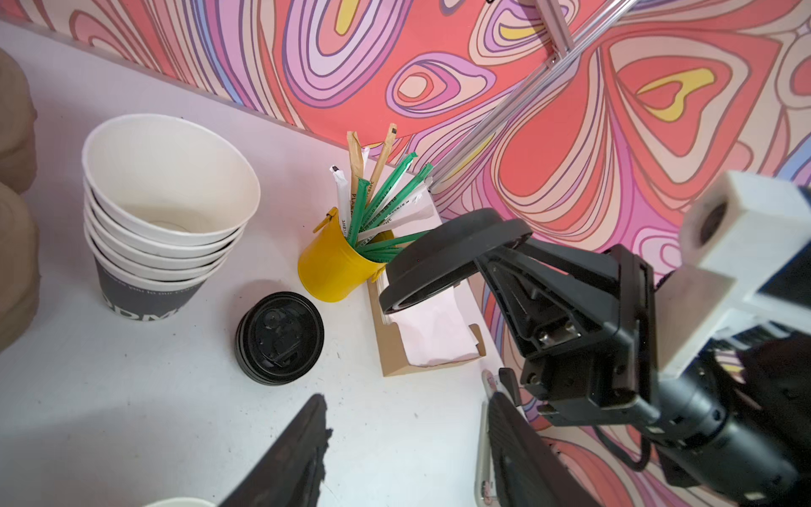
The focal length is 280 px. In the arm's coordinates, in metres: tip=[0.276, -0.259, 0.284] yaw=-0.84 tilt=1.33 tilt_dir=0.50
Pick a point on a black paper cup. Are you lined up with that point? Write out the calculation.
Black paper cup: at (142, 300)
Spot straight below the gripper: (185, 491)
Gap right in the image ≈ -0.095 m
Gap up in the image ≈ 0.100 m
Image right, in the arm's axes = (cos(yaw), sin(yaw)) = (cos(-0.84), sin(-0.84)) = (0.667, -0.745)
Image up, in the arm's axes = (-sin(yaw), cos(yaw)) = (0.745, 0.667)
Move = gap right × image right + gap up × image up = -0.095 × (0.667, -0.745) + 0.100 × (0.745, 0.667) = (0.011, 0.137) m
New position = tip + move = (0.276, -0.259) + (0.011, 0.137) = (0.287, -0.122) m
Length of the move = √(0.011² + 0.137²) = 0.137 m
Lined up (within 0.02 m)? 0.137 ≥ 0.02, so no
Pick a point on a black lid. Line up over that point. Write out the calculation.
Black lid: at (280, 333)
Spot straight below the gripper: (185, 491)
Gap right in the image ≈ 0.025 m
Gap up in the image ≈ 0.130 m
Image right, in the arm's axes = (cos(yaw), sin(yaw)) = (cos(-0.84), sin(-0.84)) = (0.667, -0.745)
Image up, in the arm's axes = (-sin(yaw), cos(yaw)) = (0.745, 0.667)
Move = gap right × image right + gap up × image up = 0.025 × (0.667, -0.745) + 0.130 × (0.745, 0.667) = (0.114, 0.068) m
New position = tip + move = (0.276, -0.259) + (0.114, 0.068) = (0.390, -0.191) m
Length of the move = √(0.114² + 0.068²) = 0.133 m
Lined up before moving (within 0.02 m)? 0.133 ≥ 0.02, so no
